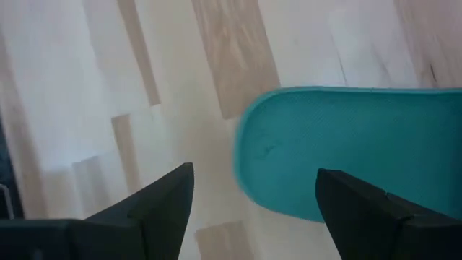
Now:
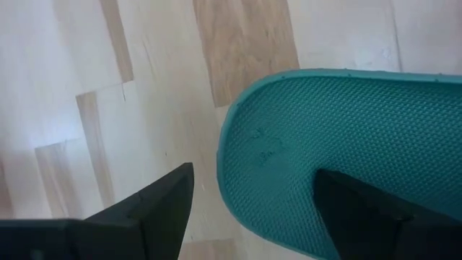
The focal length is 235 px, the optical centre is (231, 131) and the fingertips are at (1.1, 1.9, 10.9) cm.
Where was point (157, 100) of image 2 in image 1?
[179, 118]
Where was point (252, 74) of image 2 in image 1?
[249, 95]
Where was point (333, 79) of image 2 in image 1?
[310, 92]
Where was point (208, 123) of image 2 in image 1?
[219, 132]
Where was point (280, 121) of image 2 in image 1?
[276, 124]
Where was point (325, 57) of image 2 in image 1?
[299, 80]
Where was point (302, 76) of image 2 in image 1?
[289, 92]
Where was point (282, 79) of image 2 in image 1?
[276, 94]
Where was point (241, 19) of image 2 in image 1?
[240, 61]
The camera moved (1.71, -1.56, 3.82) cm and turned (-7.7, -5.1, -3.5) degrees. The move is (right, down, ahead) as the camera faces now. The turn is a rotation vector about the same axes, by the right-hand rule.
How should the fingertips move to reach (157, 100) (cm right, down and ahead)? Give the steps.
Same point in image 1: (179, 118)
Lens distortion: small
Corrected for the turn = (179, 118) rotated by (7.7, 5.1, 3.5) degrees = (202, 84)
Disparity in x = 202 − 157 = 45 px
Pixels from centre = 202 − 231 = -29 px
Depth = (focal length × move right − pixels from centre × move ahead) ÷ disparity = (235 × 1.71 − (-29) × 3.82) ÷ 45 = (401.85 − (-110.78)) ÷ 45 = 512.63 ÷ 45 = 11.4 cm
Right of the camera = (x − centre x) × depth ÷ focal length = (157 − 231) × 11.4 ÷ 235 = -3.6 cm
Down from the camera = (y − centre y) × depth ÷ focal length = (100 − 131) × 11.4 ÷ 235 = -1.5 cm
From the fingertips = (right, down, depth) − fingertips = (-3.6, -1.5, 11.4) − (1.1, 1.9, 10.9) = (-4.7, -3.4, 0.5) cm
Between the fingers? no
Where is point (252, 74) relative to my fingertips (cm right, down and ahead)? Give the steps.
Same point in image 1: (249, 95)
Lens distortion: small
Corrected for the turn = (249, 95) rotated by (7.7, 5.1, 3.5) degrees = (274, 63)
Disparity in x = 274 − 252 = 22 px
Pixels from centre = 274 − 231 = 43 px
Depth = (focal length × move right − pixels from centre × move ahead) ÷ disparity = (235 × 1.71 − 43 × 3.82) ÷ 22 = (401.85 − 164.26) ÷ 22 = 237.59 ÷ 22 = 10.8 cm
Right of the camera = (x − centre x) × depth ÷ focal length = (252 − 231) × 10.8 ÷ 235 = 1.0 cm
Down from the camera = (y − centre y) × depth ÷ focal length = (74 − 131) × 10.8 ÷ 235 = -2.6 cm
From the fingertips = (right, down, depth) − fingertips = (1.0, -2.6, 10.8) − (1.1, 1.9, 10.9) = (-0.1, -4.5, -0.1) cm
Between the fingers? no
